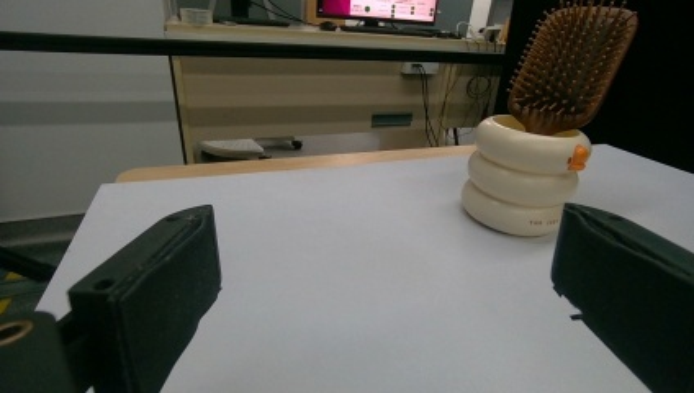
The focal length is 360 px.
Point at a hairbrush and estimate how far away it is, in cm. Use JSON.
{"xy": [581, 36], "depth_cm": 31.7}
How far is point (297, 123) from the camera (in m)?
1.521
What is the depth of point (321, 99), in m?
1.505
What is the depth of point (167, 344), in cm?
6.8
